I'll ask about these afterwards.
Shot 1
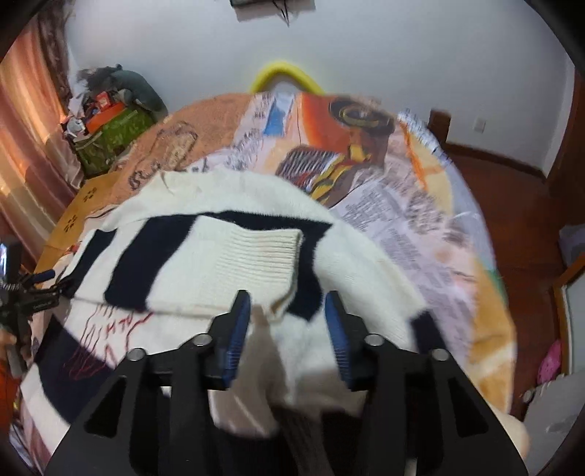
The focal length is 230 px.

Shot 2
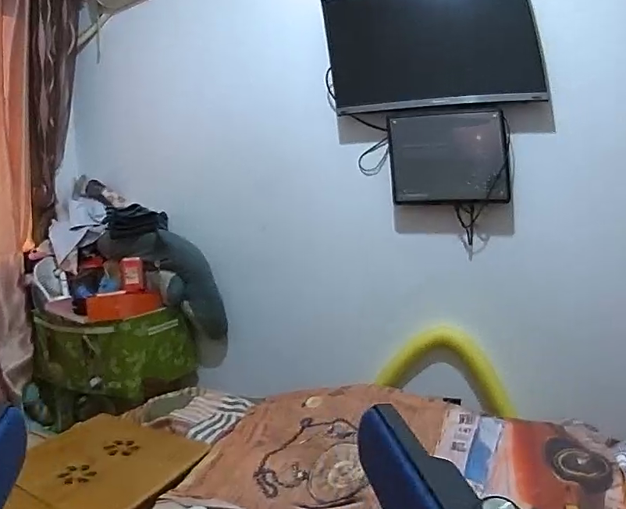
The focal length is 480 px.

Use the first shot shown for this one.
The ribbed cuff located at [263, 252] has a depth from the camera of 159 mm.
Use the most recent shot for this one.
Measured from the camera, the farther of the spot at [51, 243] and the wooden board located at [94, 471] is the spot at [51, 243].
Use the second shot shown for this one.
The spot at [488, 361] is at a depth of 1559 mm.
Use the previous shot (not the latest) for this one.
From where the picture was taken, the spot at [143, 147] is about 536 mm away.
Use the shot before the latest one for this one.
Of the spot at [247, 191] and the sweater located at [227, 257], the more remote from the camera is the spot at [247, 191].
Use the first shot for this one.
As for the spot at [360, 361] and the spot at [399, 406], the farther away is the spot at [360, 361].
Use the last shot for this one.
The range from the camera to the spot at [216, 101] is 1860 mm.
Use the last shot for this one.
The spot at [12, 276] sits 1720 mm from the camera.
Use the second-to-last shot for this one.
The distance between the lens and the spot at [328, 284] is 137 mm.
